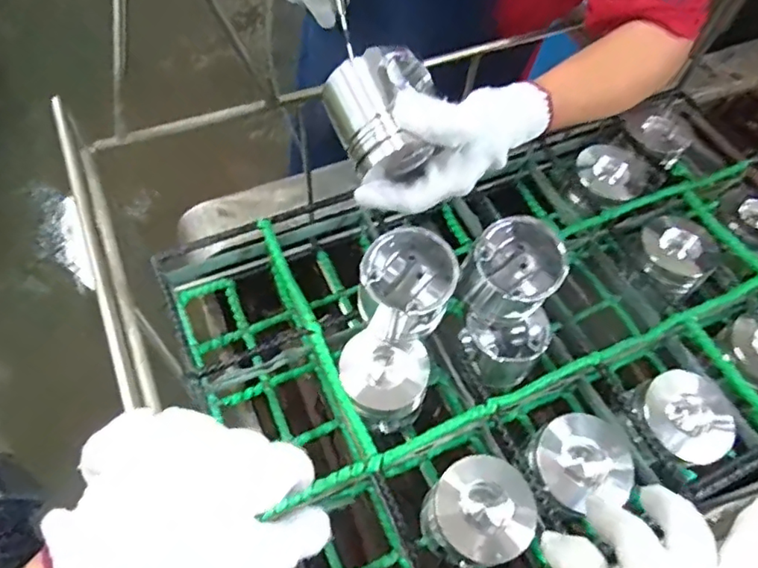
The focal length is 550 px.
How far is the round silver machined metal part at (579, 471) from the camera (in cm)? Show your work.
Opposite edges: (527, 464), (633, 464)
True size ≈ 10.8 cm
Size in the image = 633 - 527 = 106 px
Depth = focal length · true size / size in the image = 550 · 10.8 / 106 = 56.0 cm
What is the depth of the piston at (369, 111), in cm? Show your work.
Opposite edges: (388, 45), (388, 177)
True size ≈ 11.7 cm
Size in the image = 177 - 45 = 132 px
Depth = focal length · true size / size in the image = 550 · 11.7 / 132 = 48.8 cm
